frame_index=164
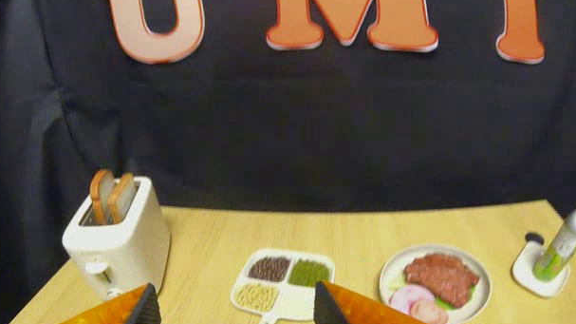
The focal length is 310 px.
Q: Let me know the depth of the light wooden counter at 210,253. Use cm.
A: 60.2 cm or so.
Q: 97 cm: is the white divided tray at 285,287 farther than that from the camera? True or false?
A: false
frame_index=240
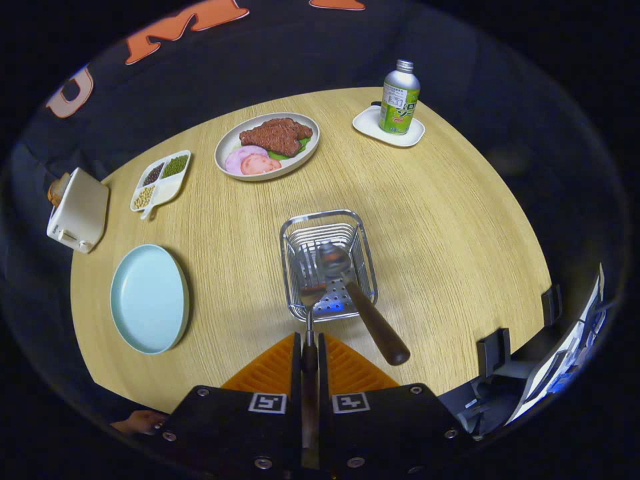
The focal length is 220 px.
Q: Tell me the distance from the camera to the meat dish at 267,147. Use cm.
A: The meat dish at 267,147 sits about 36.2 cm away.
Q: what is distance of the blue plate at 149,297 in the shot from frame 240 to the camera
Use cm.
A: About 27.8 cm.
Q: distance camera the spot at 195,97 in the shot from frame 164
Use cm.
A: Around 70.0 cm.
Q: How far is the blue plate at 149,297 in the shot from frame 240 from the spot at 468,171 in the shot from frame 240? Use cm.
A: Around 63.5 cm, point to point.
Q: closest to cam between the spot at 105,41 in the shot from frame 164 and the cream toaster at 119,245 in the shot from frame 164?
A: The cream toaster at 119,245 in the shot from frame 164 is in front.
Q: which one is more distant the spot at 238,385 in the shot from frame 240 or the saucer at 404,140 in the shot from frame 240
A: That would be the saucer at 404,140 in the shot from frame 240.
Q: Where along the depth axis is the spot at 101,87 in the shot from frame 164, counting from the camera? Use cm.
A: I'd say 72.7 cm.
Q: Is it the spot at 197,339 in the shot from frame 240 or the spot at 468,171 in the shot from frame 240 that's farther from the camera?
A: The spot at 468,171 in the shot from frame 240 is more distant.
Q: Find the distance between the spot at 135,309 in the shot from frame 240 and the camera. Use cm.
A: The camera is 26.8 cm from the spot at 135,309 in the shot from frame 240.
